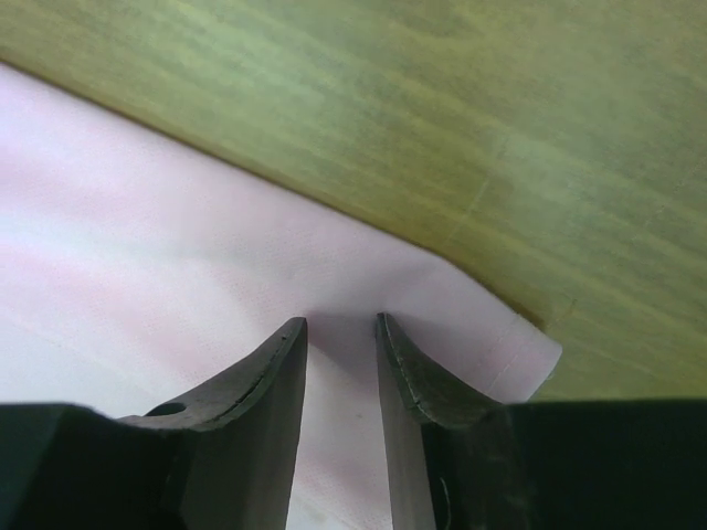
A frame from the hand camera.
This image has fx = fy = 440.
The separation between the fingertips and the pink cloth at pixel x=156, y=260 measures 7.2 centimetres.
